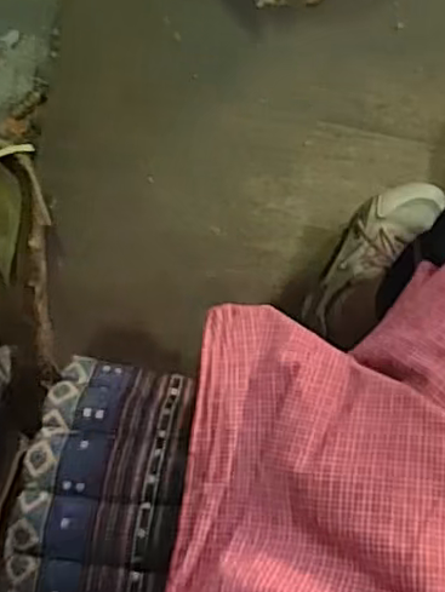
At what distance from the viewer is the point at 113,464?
48.3cm

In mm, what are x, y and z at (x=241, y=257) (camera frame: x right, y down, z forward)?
(23, -45, 803)

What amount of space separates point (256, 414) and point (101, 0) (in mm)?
533

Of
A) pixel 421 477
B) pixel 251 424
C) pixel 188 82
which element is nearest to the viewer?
pixel 421 477

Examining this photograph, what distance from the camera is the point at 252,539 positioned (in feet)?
1.303

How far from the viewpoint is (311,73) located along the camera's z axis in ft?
2.546

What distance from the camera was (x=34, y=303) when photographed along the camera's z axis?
25.09 inches

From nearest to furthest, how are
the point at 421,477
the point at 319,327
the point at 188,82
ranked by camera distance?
the point at 421,477 < the point at 319,327 < the point at 188,82

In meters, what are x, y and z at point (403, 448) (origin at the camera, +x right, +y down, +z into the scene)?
(0.093, 0.077, 0.370)

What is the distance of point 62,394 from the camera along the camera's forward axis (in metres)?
0.509

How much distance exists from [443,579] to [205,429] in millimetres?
148

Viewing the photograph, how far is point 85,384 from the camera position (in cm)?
52.3

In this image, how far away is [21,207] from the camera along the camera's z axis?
2.130 feet

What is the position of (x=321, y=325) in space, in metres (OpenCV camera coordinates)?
(0.099, 0.027, 0.708)

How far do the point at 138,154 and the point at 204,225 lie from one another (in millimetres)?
107

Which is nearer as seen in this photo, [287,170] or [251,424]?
[251,424]

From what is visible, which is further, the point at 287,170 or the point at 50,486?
the point at 287,170

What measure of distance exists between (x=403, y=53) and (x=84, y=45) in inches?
14.02

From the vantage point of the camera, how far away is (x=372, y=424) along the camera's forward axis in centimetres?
38.4

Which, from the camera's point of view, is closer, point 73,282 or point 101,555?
point 101,555

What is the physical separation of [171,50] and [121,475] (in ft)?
1.578

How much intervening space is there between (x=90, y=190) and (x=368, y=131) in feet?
1.031

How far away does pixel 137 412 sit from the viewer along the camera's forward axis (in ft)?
1.662
